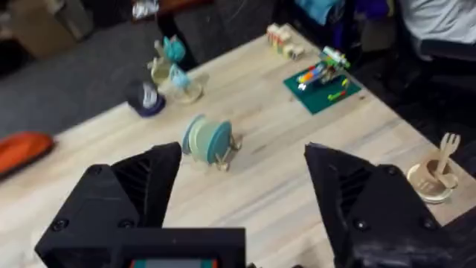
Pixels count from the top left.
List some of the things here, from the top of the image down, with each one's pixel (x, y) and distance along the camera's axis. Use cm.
- cardboard box: [33, 23], 278.8 cm
- blue wooden toy figure: [174, 49], 75.2 cm
- blue wooden toy figure: [187, 91], 86.9 cm
- dark blue round object: [143, 97], 85.6 cm
- orange object: [18, 150], 80.9 cm

